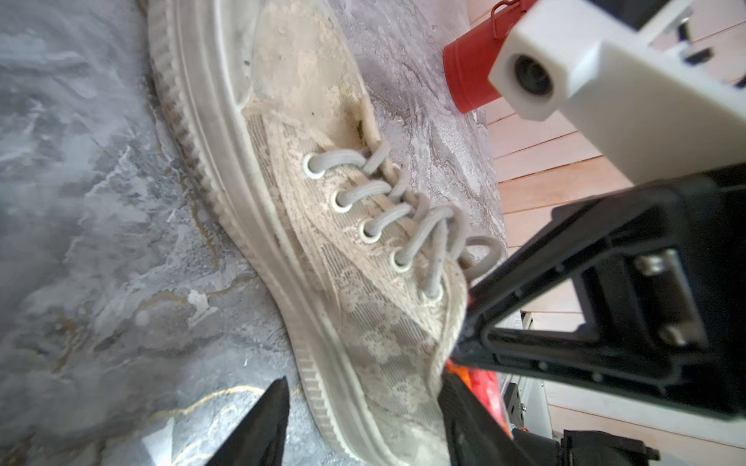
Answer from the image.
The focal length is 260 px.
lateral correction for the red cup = Right 0.13 metres
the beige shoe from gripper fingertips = 0.05 metres
